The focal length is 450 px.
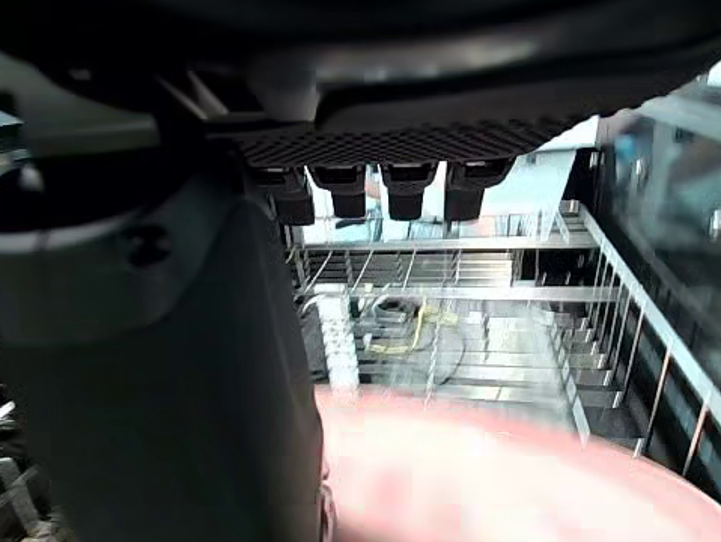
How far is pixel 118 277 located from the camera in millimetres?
47

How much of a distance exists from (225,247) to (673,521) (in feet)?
0.536

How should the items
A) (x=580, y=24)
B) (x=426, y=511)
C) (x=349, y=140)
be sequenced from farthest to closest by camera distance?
(x=426, y=511) → (x=349, y=140) → (x=580, y=24)

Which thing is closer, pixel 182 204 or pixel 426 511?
pixel 182 204

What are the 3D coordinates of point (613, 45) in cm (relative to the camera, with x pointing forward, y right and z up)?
(4.7, 2.5, 2.3)

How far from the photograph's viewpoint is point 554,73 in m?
0.050

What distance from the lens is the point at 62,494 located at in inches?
2.20

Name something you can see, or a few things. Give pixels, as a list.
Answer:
- cup (532, 520)

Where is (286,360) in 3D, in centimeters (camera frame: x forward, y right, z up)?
(6.7, -1.1, -1.3)

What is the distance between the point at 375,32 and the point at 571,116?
30mm

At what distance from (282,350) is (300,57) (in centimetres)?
3.8

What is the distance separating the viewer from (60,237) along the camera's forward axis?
46 mm

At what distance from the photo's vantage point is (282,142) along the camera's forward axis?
0.219ft

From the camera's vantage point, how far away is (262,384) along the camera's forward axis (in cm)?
6.0

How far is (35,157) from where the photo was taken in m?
0.053

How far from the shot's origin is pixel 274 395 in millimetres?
63

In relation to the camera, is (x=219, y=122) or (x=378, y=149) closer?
(x=219, y=122)
